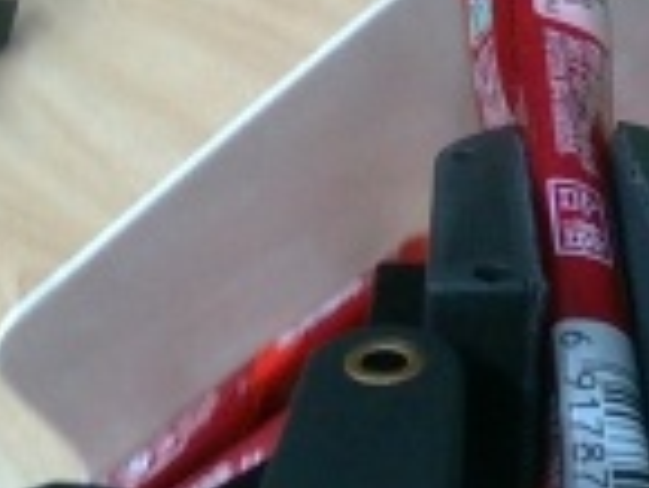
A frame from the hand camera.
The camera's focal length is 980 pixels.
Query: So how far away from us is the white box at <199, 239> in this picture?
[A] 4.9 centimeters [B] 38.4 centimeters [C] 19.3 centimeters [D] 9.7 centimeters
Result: C
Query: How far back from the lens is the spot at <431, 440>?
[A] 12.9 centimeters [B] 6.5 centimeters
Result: B
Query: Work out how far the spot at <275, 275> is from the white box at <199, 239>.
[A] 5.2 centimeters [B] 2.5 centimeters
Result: B
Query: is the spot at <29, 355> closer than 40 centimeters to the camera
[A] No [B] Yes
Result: B
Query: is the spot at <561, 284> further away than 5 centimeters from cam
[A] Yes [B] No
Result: A
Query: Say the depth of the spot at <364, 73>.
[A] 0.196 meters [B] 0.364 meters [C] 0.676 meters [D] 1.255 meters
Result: A
